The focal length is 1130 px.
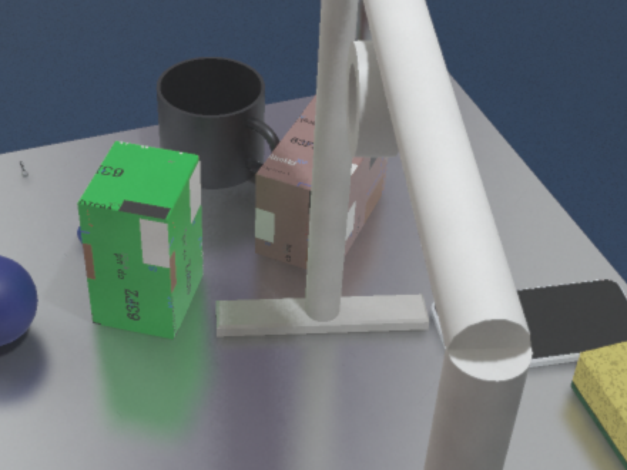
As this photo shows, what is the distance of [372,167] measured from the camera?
91.6 cm

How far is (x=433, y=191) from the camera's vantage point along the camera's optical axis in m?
0.387

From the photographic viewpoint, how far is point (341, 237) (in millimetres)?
792

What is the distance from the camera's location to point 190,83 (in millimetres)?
1001

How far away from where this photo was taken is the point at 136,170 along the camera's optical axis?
0.798 meters

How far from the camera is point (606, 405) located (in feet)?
2.538

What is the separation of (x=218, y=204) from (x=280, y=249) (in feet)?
0.290

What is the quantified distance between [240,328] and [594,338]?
267 millimetres

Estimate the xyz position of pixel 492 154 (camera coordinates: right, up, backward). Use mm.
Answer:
(163, 73, -1029)

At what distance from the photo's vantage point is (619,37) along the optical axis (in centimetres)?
262.7

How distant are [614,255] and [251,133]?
125.6 cm

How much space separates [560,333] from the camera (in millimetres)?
849

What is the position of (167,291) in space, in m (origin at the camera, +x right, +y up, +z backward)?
(-0.104, -0.040, -0.806)

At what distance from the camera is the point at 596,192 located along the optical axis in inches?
86.12

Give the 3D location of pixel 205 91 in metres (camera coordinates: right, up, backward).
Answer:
(-0.096, 0.128, -1.012)
